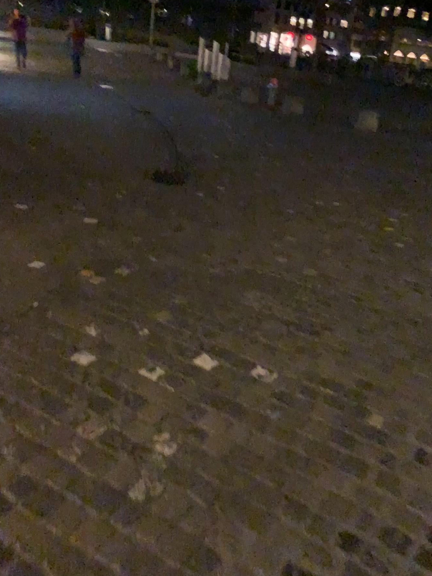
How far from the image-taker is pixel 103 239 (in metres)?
3.75

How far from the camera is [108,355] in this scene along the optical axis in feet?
7.46

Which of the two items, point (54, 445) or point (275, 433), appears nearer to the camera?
point (54, 445)

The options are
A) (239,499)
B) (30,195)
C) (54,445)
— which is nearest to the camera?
(239,499)

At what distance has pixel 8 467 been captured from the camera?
1.62 m

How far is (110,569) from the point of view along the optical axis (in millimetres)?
1329

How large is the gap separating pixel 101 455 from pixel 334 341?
1.40 m

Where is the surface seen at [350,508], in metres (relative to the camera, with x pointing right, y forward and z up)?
(0.43, 1.63, -0.70)

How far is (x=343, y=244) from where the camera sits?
423cm

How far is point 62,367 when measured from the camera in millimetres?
2147

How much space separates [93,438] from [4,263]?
1.76m

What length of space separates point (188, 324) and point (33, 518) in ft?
4.37

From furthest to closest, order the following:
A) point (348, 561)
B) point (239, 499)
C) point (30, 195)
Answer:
1. point (30, 195)
2. point (239, 499)
3. point (348, 561)

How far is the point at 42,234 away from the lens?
3717mm

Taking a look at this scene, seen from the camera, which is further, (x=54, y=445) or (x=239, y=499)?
(x=54, y=445)

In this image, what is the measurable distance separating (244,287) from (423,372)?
116 centimetres

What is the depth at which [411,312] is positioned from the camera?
3.12 metres

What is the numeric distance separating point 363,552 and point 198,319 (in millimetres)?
1457

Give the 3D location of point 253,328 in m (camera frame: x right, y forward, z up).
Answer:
(0.20, 2.69, -0.21)

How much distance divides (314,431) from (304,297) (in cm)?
128

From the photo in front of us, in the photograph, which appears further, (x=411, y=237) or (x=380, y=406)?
(x=411, y=237)

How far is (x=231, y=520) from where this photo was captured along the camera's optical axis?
153 centimetres

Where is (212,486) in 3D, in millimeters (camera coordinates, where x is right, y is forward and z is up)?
(-11, 1646, -635)
